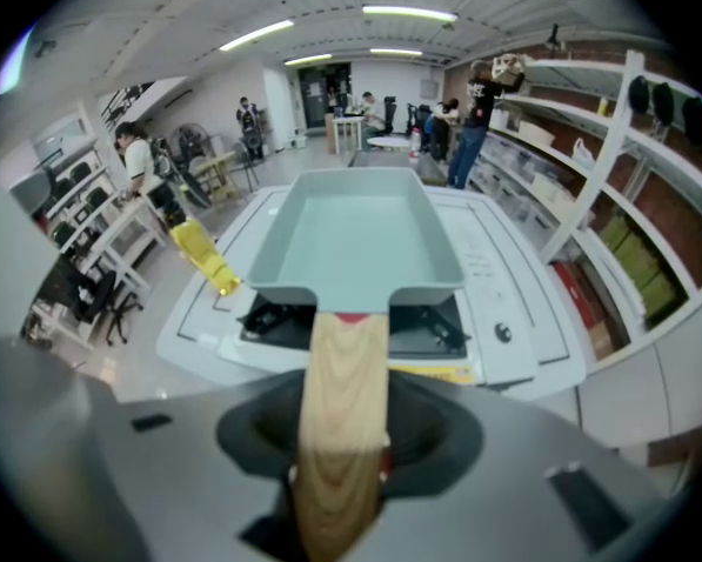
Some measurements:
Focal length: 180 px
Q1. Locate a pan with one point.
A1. (354, 240)

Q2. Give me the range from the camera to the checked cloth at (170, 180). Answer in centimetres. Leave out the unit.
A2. checked cloth not found

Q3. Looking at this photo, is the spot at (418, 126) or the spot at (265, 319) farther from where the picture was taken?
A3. spot at (418, 126)

